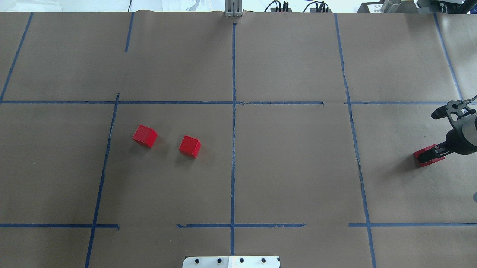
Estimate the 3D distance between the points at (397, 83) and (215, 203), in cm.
76.3
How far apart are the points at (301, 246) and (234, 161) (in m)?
0.312
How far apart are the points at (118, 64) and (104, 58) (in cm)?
6.2
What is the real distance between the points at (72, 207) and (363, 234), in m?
0.854
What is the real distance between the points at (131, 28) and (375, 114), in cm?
94.9
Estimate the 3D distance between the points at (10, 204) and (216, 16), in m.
0.925
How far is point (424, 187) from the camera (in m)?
0.796
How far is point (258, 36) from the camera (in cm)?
99.4
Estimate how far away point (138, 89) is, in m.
0.911
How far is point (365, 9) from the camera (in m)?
1.087
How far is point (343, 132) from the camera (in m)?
0.861
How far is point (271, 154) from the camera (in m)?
0.832
